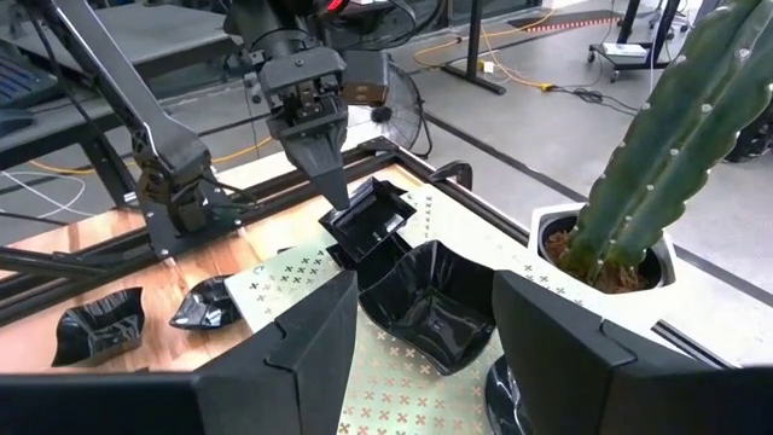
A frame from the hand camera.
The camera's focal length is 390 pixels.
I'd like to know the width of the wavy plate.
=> about 0.3 ft
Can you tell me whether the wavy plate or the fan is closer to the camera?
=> the wavy plate
